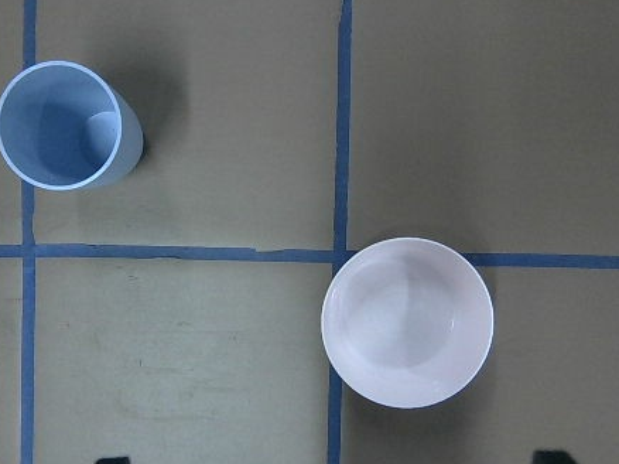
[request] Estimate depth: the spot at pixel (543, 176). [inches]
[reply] 19.6in.
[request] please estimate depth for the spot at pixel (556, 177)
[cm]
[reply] 49.8cm.
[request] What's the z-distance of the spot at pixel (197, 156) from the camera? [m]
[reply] 0.494m.
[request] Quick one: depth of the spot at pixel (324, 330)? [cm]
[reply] 46.2cm.
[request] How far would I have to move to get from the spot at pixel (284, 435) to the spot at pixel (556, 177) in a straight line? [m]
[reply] 0.282m.
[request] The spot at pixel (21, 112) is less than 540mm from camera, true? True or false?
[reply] True.
